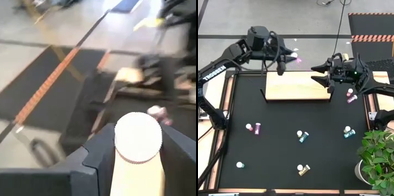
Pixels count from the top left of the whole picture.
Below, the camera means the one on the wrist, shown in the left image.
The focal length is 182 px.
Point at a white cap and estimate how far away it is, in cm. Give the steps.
Pixel: (138, 138)
Edge pixels: (138, 112), (138, 163)
Apparent span = 163 - 112 = 51 px
Physical span: about 2.6 cm
Depth = focal length * physical span / apparent span = 182 * 2.6 / 51 = 9.3 cm
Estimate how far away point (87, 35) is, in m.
3.082
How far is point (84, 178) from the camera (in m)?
0.047
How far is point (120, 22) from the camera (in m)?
3.442
